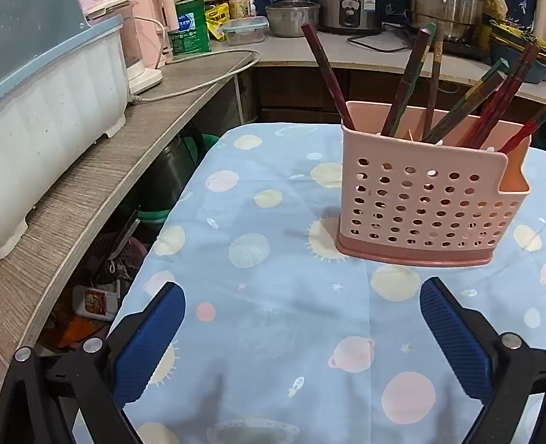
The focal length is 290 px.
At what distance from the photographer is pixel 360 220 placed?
0.871 ft

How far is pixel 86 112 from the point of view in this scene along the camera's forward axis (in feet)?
1.076

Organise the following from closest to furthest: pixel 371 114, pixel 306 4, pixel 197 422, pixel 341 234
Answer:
1. pixel 197 422
2. pixel 371 114
3. pixel 341 234
4. pixel 306 4

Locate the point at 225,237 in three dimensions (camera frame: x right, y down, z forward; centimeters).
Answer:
(-5.5, 1.8, 33.7)

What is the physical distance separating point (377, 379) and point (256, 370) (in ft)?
0.340

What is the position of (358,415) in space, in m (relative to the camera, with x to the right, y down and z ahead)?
(0.064, 0.160, 0.193)

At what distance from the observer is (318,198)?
1.196 feet

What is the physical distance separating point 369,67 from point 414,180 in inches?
21.31

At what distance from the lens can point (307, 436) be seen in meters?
0.188

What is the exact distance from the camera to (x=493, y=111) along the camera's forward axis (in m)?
0.185

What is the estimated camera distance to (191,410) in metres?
0.211

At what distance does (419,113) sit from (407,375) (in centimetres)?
23.3

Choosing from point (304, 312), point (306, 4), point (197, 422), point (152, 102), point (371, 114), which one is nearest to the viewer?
point (197, 422)

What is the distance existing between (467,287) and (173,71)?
72.2 centimetres

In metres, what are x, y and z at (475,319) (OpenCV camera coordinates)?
(0.063, 0.033, 0.073)

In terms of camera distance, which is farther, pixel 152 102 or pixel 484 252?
pixel 152 102

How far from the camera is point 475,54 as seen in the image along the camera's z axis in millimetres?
646

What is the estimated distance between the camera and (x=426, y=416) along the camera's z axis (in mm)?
179

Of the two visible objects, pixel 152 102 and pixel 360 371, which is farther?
pixel 152 102

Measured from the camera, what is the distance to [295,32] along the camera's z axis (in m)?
0.813

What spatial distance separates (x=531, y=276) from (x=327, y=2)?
961 millimetres

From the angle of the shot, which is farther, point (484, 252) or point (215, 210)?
point (215, 210)

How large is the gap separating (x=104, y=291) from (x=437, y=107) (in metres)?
1.002
